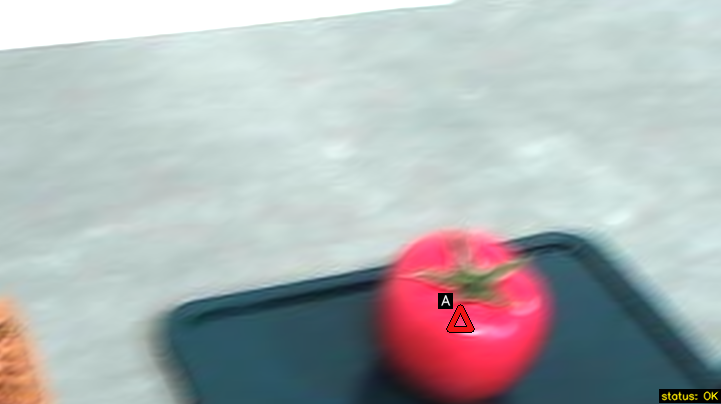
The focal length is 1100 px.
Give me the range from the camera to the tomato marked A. 497 millimeters
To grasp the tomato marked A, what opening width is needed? 81 millimeters
